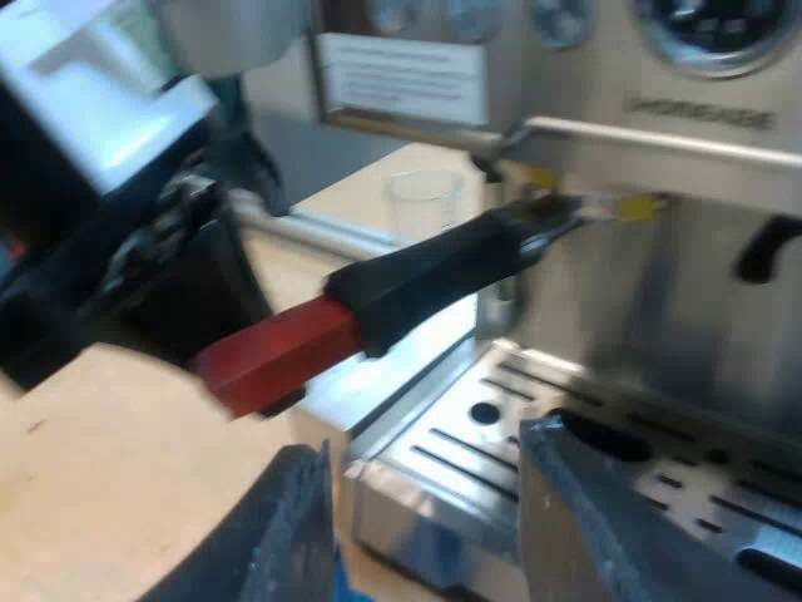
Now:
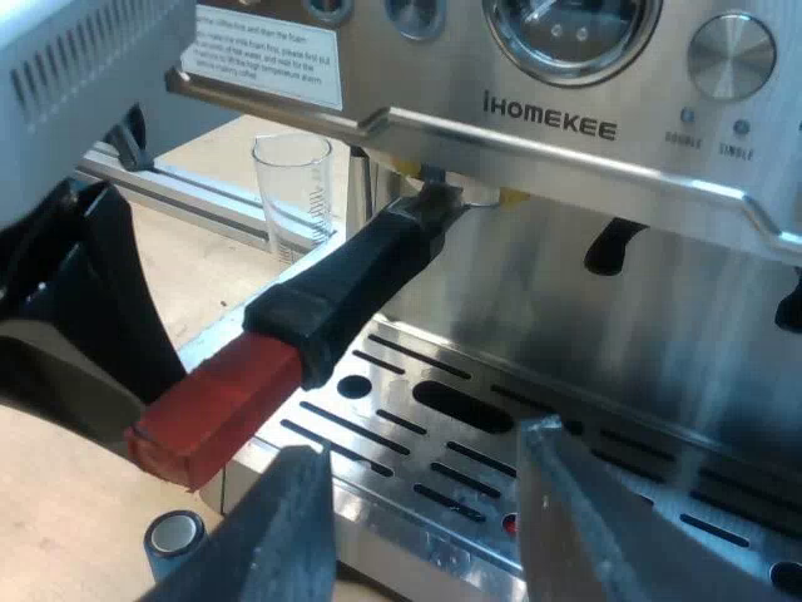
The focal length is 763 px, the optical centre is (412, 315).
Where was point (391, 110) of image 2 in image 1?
[532, 120]
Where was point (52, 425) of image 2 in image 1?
[196, 452]
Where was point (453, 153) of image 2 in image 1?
[592, 157]
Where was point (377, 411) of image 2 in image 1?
[507, 439]
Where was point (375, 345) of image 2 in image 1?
[504, 374]
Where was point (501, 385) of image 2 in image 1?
[638, 413]
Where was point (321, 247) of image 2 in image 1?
hidden
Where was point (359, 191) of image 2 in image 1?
hidden
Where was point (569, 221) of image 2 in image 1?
[709, 238]
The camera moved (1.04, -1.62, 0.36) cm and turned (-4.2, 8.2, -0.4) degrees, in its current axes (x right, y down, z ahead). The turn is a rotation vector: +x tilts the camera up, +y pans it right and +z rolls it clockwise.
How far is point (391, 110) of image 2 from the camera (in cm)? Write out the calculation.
In image 1: (532, 120)
Lens distortion: small
With the camera's turn undone = (532, 120) rotated by (4.2, -8.2, 0.4) degrees = (425, 62)
Disparity in y = 62 - 110 = -48 px
Pixels from centre = 62 - 315 = -253 px
Depth = (focal length · move down - pixels from centre · move ahead) / disparity = (763 · (-1.62) - (-253) · 0.36) / (-48) = (-1236.06 - (-91.08)) / (-48) = -1144.98 / (-48) = 23.9 cm
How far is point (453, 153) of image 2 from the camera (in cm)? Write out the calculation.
In image 1: (592, 157)
Lens distortion: small
With the camera's turn undone = (592, 157) rotated by (4.2, -8.2, 0.4) degrees = (483, 103)
Disparity in y = 103 - 153 = -50 px
Pixels from centre = 103 - 315 = -212 px
Depth = (focal length · move down - pixels from centre · move ahead) / disparity = (763 · (-1.62) - (-212) · 0.36) / (-50) = (-1236.06 - (-76.32)) / (-50) = -1159.74 / (-50) = 23.2 cm
